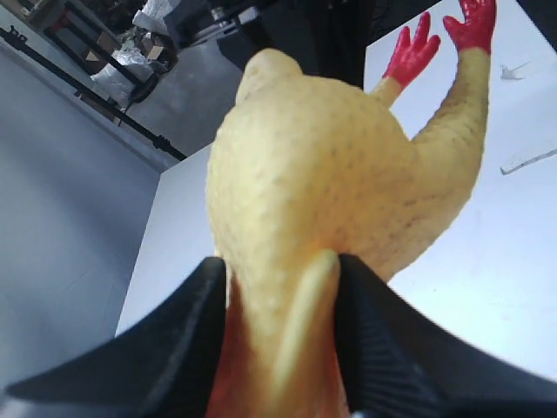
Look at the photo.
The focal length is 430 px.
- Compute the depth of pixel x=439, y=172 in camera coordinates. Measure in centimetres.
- about 13.7 cm
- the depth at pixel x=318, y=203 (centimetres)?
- about 10.7 cm
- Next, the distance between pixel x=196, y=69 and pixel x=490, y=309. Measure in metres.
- about 2.990 m
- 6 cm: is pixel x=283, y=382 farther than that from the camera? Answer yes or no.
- yes
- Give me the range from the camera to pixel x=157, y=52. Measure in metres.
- about 3.473 m
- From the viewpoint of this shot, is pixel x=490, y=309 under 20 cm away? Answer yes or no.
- no
